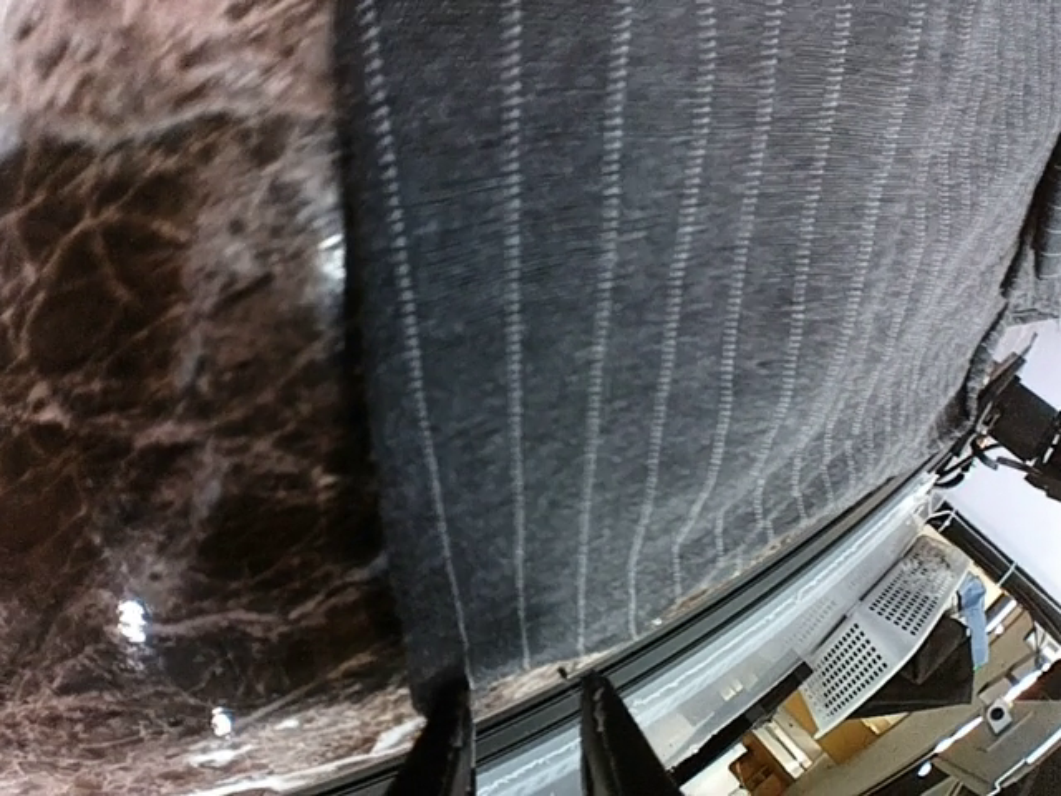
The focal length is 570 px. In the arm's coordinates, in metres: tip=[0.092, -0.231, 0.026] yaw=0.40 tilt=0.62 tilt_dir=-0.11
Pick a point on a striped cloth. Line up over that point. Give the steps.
Striped cloth: pixel (693, 252)
Going straight down, the gripper lands at: (506, 669)
Error right in the image ≈ 0.032 m
Error up in the image ≈ 0.072 m
Image right, in the arm's axes = (cos(yaw), sin(yaw)) = (cos(0.40), sin(0.40)) = (0.921, 0.389)
Image up, in the arm's axes = (-sin(yaw), cos(yaw)) = (-0.389, 0.921)
Move = error right × image right + error up × image up = 0.032 × (0.921, 0.389) + 0.072 × (-0.389, 0.921) = (0.001, 0.079) m
New position = tip + move = (0.092, -0.231) + (0.001, 0.079) = (0.093, -0.152) m
Length of the move = √(0.001² + 0.079²) = 0.079 m
Lined up already (within 0.02 m)? 0.079 ≥ 0.02, so no
